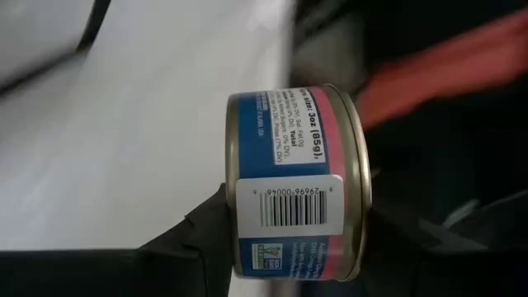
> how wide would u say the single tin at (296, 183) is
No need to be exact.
Roughly 2 inches.
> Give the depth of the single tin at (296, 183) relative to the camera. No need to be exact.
Roughly 3 inches.
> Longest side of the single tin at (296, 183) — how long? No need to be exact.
Probably 3 inches.
